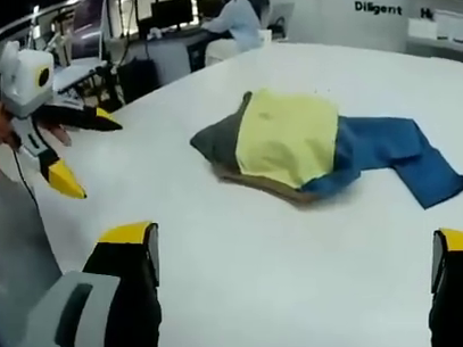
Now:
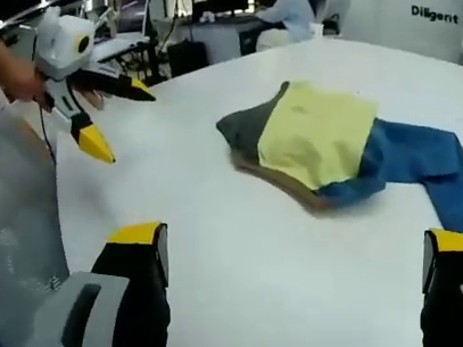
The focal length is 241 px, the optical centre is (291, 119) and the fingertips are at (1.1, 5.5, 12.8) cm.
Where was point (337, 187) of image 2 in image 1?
[317, 182]
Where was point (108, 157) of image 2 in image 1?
[79, 193]
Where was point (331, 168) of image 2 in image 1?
[309, 166]
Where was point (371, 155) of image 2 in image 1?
[342, 149]
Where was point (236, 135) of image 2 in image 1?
[212, 149]
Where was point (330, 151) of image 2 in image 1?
[304, 151]
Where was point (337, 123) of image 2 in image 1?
[304, 123]
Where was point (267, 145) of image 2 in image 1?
[245, 153]
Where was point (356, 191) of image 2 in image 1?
[335, 183]
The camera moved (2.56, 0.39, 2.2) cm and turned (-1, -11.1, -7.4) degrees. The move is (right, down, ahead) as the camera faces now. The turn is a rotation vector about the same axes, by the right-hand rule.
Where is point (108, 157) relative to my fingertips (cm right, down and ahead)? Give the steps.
Same point in image 1: (79, 193)
Lens distortion: too large to triangulate
Depth ≈ 19.5 cm
Right of the camera ≈ -19.0 cm
Down from the camera ≈ 3.9 cm
Offset = (right, down, depth) - fingertips = (-19.0, 3.9, 19.5) - (1.1, 5.5, 12.8) = (-20.1, -1.6, 6.7) cm
Would the fingertips close on that exact spot? no
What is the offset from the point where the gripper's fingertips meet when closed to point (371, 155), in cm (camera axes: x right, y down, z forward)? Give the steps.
Same point in image 1: (342, 149)
Lens distortion: too large to triangulate
Depth ≈ 27.6 cm
Right of the camera ≈ 9.5 cm
Down from the camera ≈ 4.3 cm
Offset = (right, down, depth) - fingertips = (9.5, 4.3, 27.6) - (1.1, 5.5, 12.8) = (8.4, -1.2, 14.8) cm
Would the fingertips close on that exact spot? no
